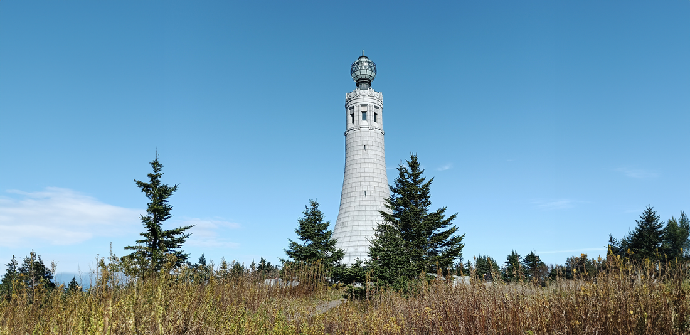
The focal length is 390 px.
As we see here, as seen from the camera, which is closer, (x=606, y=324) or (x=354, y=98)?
(x=606, y=324)

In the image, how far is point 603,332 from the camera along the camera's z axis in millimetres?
4844

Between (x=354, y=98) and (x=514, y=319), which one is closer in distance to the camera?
(x=514, y=319)

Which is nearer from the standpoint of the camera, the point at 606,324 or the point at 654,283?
the point at 606,324

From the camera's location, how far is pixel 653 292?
5582 mm

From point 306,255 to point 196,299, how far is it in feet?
66.8

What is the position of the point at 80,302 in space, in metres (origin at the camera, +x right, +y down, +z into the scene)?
(-4.20, 2.14, 6.18)

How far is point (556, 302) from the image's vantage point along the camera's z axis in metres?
6.55

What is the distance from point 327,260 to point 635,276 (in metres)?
21.2

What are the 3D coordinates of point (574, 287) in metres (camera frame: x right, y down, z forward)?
(3.49, 1.82, 5.91)

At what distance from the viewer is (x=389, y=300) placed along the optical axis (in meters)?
9.41

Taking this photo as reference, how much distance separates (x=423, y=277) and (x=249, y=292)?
4471 millimetres

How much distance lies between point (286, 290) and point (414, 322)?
7850 millimetres

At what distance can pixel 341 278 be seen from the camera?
81.2 ft

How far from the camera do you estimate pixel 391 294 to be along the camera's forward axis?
11.5m

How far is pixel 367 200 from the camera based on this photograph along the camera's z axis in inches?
1289

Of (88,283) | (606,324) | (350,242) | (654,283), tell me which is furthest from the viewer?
(350,242)

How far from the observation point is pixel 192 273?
8.77 m

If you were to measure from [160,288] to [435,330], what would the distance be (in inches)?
156

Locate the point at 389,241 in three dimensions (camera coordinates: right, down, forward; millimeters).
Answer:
(1901, 3150, 16484)

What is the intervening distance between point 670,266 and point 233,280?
34.8ft

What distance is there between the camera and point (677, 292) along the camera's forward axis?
5203 millimetres

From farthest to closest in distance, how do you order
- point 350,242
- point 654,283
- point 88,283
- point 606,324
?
point 350,242 > point 88,283 > point 654,283 > point 606,324
